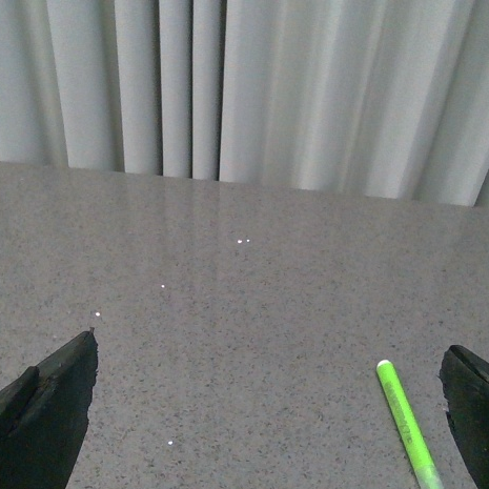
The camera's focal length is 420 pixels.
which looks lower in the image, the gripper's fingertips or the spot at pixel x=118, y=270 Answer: The gripper's fingertips
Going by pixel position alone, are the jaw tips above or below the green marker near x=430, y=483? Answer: Above
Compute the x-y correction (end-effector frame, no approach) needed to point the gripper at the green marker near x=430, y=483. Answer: Right 13 cm and down 21 cm
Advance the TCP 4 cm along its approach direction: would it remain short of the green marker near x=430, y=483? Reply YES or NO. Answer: YES
